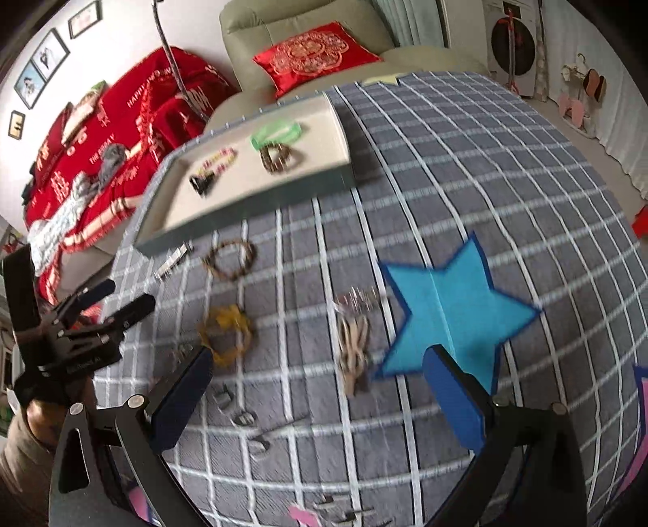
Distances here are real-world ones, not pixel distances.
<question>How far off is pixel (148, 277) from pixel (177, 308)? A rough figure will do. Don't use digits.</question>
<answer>ten centimetres</answer>
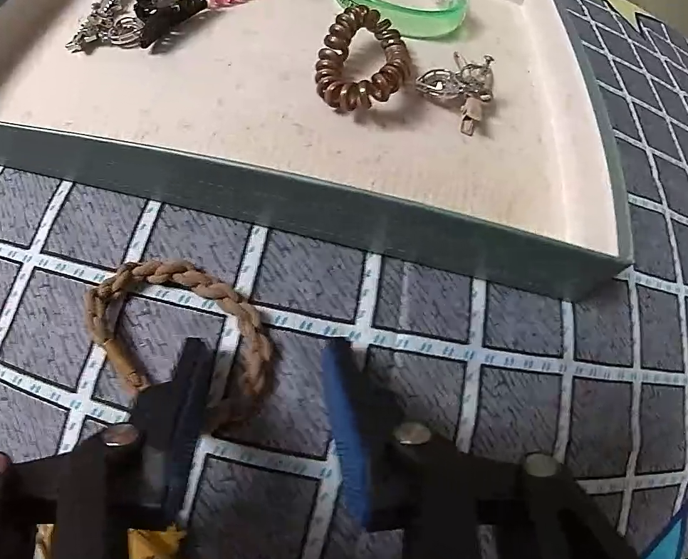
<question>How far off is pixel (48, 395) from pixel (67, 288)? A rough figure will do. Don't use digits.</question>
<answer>four centimetres</answer>
